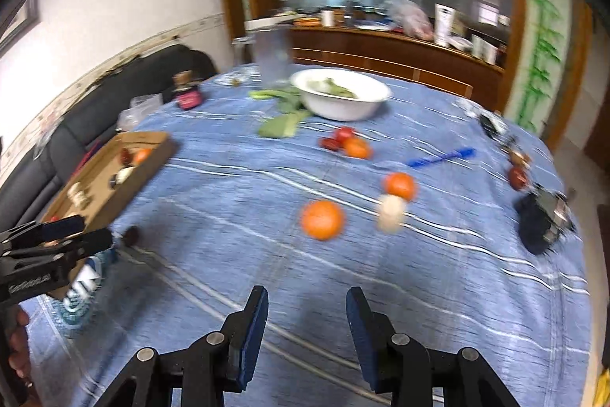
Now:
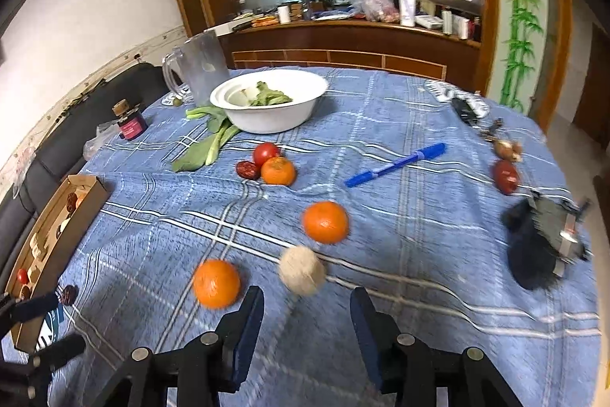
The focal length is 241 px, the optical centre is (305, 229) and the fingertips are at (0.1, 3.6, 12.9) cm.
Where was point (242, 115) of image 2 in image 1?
[320, 101]
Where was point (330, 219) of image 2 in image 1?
[405, 184]
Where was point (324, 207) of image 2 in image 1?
[399, 175]
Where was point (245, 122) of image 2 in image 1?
[321, 107]
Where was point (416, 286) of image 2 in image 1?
[461, 234]
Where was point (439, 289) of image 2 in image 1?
[476, 236]
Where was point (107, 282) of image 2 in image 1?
[187, 222]
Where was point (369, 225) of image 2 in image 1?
[427, 194]
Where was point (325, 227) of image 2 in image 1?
[402, 189]
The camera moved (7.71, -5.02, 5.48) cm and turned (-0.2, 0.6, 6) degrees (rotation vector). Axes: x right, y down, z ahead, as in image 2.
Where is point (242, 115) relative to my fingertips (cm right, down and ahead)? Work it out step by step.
Same point in image 1: (320, 101)
Lens distortion: too large to triangulate
Depth ≈ 24.9 cm
Right of the camera ≈ -7.3 cm
Down from the camera ≈ -13.2 cm
Offset = (right, down, depth) - fingertips = (-7.3, -13.2, 24.9) - (0.1, 3.6, 12.9) = (-7.4, -16.8, 12.0) cm
Between the fingers? no
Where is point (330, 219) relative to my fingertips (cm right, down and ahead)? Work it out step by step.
Same point in image 1: (405, 184)
Lens distortion: too large to triangulate
Depth ≈ 17.1 cm
Right of the camera = (x - centre x) · depth / focal length = (330 - 305) · 17.1 / 241 = 1.8 cm
Down from the camera = (y - centre y) · depth / focal length = (219 - 229) · 17.1 / 241 = -0.7 cm
Offset = (right, down, depth) - fingertips = (1.8, -0.7, 17.1) - (0.1, 3.6, 12.9) = (1.7, -4.3, 4.2) cm
Between the fingers? no
